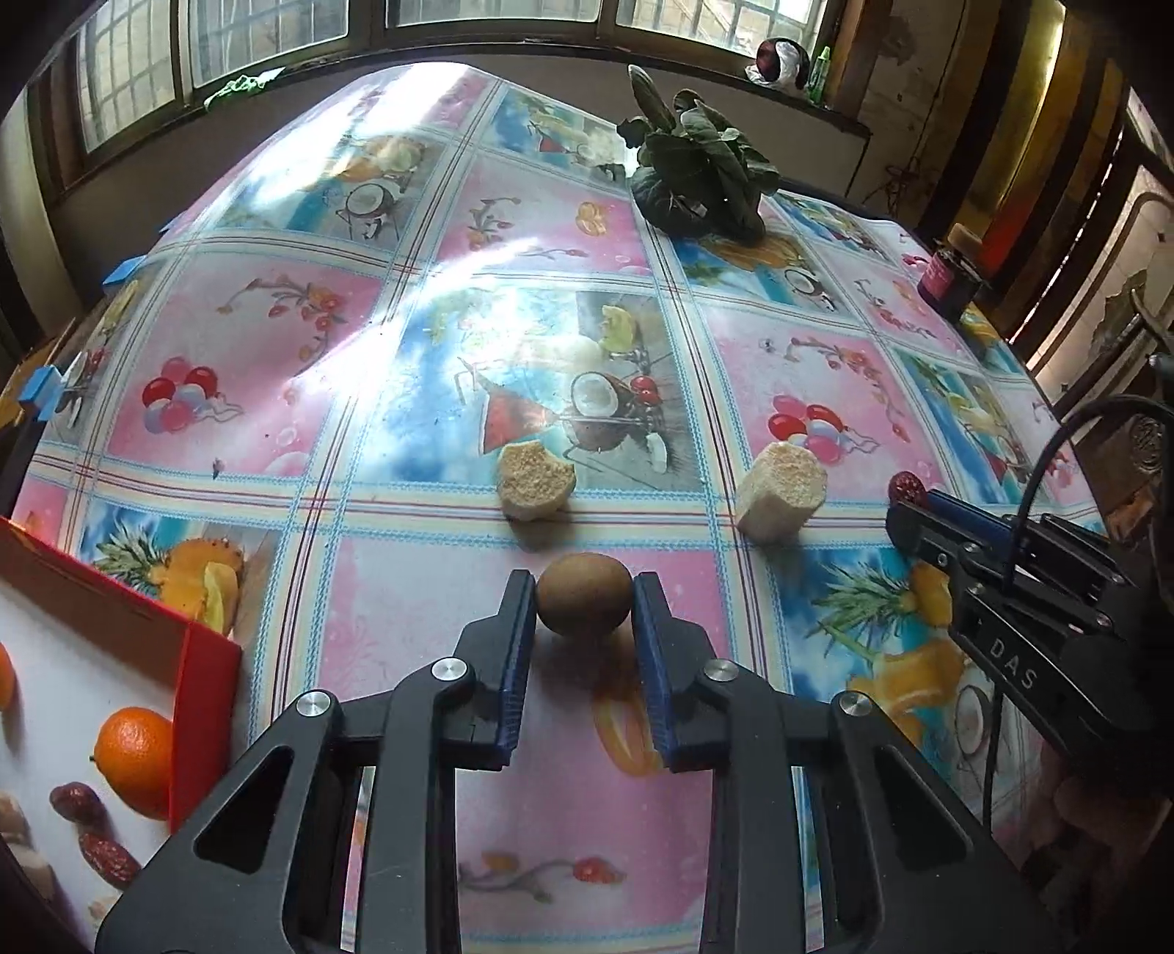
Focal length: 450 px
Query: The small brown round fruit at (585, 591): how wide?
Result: Looks like 0.025m.
